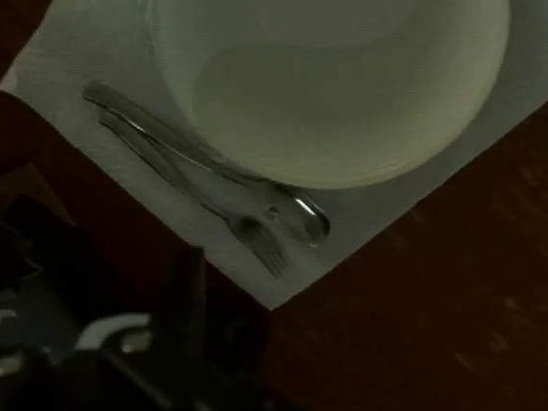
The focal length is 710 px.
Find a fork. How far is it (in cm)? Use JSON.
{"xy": [255, 235], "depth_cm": 54.8}
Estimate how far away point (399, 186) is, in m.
0.507
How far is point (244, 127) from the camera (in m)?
0.486
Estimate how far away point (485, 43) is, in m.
0.429
